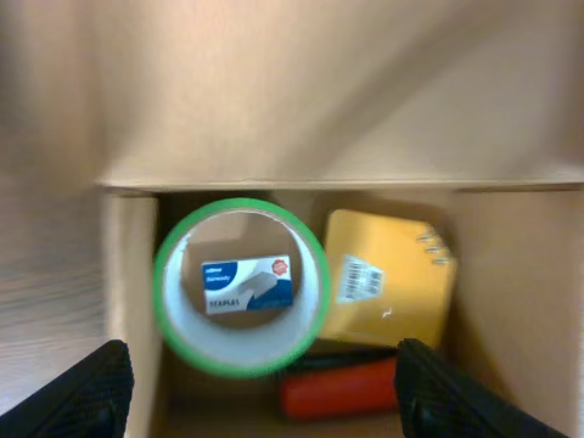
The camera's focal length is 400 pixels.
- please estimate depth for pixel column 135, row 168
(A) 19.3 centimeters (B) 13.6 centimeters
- B
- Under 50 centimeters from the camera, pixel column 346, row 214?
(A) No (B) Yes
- B
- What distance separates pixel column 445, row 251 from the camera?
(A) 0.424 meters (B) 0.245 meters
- B
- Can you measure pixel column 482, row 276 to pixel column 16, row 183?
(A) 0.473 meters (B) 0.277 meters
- B
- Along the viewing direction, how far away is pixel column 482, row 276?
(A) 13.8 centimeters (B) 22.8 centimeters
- B
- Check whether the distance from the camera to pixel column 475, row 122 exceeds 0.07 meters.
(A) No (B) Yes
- B
